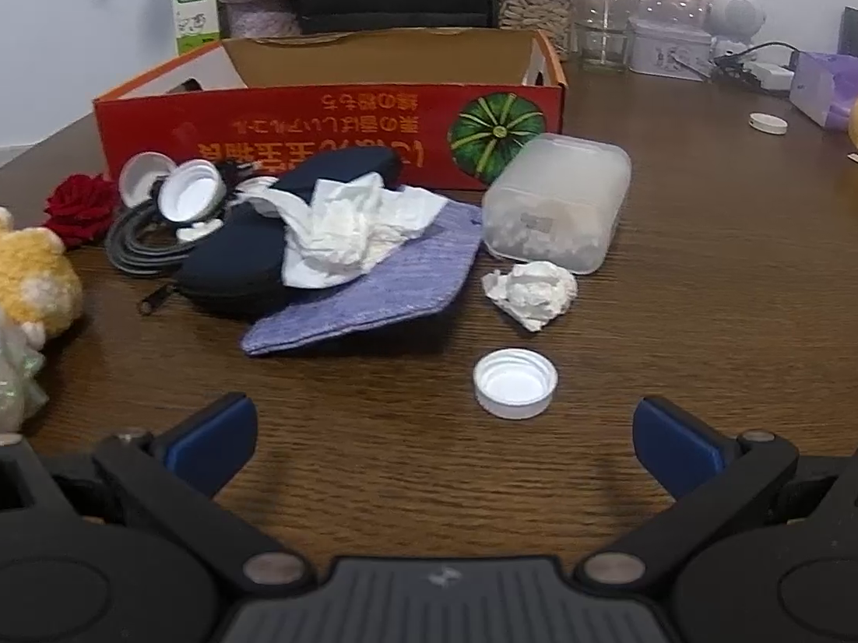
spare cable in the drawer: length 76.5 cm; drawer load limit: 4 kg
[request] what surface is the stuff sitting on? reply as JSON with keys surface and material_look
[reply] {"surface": "table", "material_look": "brown wood grain"}
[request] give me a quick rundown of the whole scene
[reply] A cluttered tabletop seen from behind a gripper with two open fingers. There's a pile with a dark zip case, a cloth and crumpled tissue, plus loose caps, a coiled cable and a translucent plastic container. An open box with Japanese text stands behind them, with a fake-looking rose and a plush toy off to the left.
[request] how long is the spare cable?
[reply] 76.5 cm
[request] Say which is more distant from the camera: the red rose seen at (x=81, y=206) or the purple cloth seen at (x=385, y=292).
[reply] the red rose
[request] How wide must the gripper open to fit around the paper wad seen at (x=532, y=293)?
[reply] 30 mm
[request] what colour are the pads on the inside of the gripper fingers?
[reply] dark blue
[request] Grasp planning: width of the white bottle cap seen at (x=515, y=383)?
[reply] 31 mm
